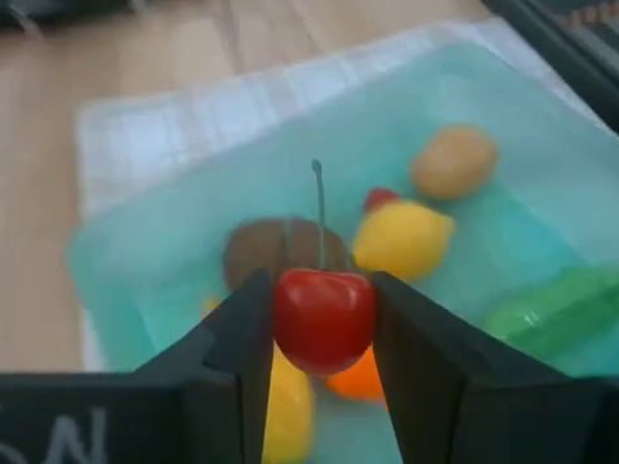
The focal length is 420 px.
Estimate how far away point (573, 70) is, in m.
0.302
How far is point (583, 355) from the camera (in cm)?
20.9
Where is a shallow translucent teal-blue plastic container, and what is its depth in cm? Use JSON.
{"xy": [579, 206], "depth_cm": 24.2}
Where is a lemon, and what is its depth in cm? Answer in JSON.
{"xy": [404, 232], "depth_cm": 21.4}
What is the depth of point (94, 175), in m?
0.299
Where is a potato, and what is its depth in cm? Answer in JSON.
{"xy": [453, 166], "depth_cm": 23.8}
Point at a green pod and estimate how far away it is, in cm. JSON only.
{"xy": [568, 311], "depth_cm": 19.5}
